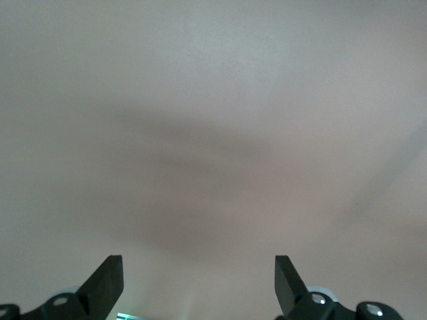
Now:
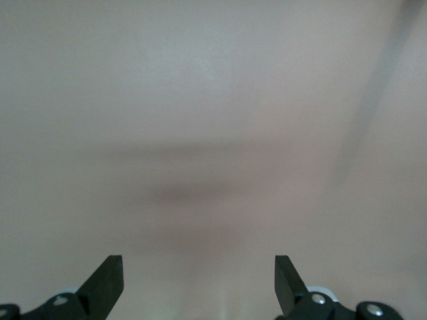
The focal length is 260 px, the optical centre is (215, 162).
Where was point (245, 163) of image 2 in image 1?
[256, 179]
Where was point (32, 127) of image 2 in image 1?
[45, 73]
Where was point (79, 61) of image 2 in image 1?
[117, 19]
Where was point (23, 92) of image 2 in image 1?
[45, 32]
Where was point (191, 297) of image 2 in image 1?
[157, 293]
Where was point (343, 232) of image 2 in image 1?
[329, 276]
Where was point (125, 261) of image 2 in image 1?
[101, 240]
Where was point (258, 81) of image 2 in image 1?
[298, 101]
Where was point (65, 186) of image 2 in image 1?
[61, 145]
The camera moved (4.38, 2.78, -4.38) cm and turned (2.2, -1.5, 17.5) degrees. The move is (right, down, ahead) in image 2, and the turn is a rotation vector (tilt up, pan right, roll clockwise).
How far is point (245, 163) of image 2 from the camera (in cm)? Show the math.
In image 1: (256, 179)
Lens distortion: small
With the camera's turn undone = (256, 179) rotated by (-2.2, 1.5, -17.5) degrees = (268, 175)
Shift in x = 268 − 245 = 23 px
Pixels from centre = 268 − 215 = 53 px
Depth = (focal length × move right − pixels from centre × move ahead) ÷ shift = (260 × 4.38 − 53 × (-4.38)) ÷ 23 = (1138.8 − (-232.14)) ÷ 23 = 1370.94 ÷ 23 = 59.6 cm
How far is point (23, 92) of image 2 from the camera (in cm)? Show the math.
In image 1: (45, 32)
Lens distortion: small
With the camera's turn undone = (45, 32) rotated by (-2.2, 1.5, -17.5) degrees = (28, 100)
Shift in y = 100 − 92 = 8 px, too small to triangulate
Estimated depth ≈ 52.7 cm
